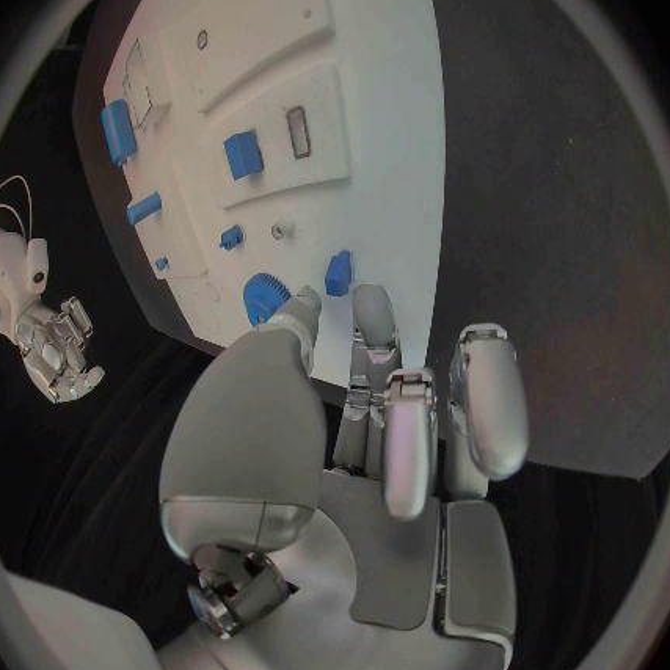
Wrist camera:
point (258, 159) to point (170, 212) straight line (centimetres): 14
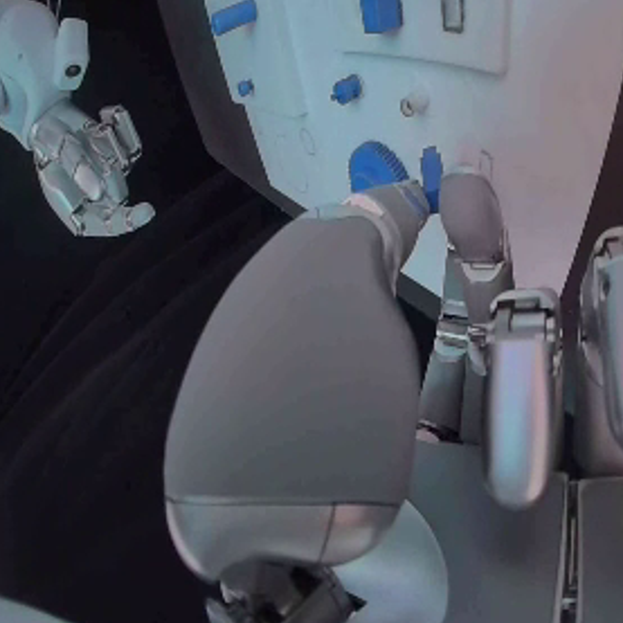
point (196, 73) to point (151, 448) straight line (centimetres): 58
